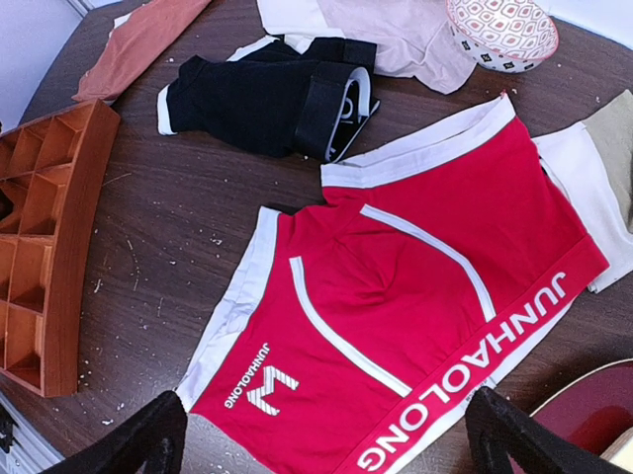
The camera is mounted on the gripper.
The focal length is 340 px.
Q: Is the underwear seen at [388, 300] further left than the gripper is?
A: No.
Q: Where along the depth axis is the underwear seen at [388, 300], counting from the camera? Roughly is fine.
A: 241 mm.
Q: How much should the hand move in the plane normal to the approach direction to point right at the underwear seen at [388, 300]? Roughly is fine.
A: 48 mm to the right, 53 mm down.
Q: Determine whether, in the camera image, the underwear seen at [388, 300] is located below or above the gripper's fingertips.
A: Above.
